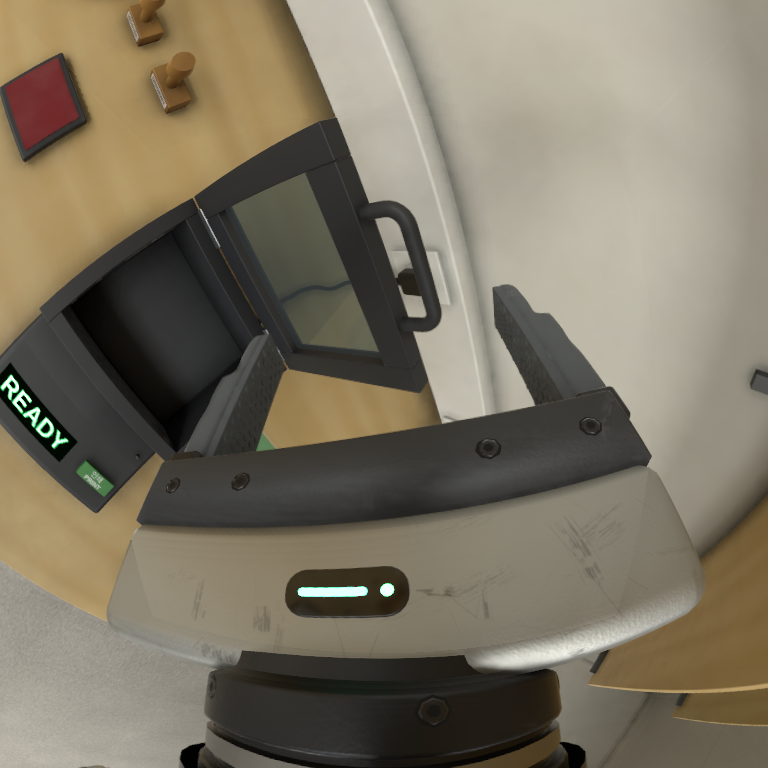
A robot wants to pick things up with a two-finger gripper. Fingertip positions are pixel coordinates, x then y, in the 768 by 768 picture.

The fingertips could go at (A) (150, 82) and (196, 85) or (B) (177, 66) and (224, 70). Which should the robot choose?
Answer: A

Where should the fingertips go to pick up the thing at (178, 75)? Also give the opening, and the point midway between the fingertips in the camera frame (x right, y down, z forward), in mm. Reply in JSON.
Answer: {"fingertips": [[156, 70], [195, 82]], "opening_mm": 49, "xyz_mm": [-216, -320, 205]}

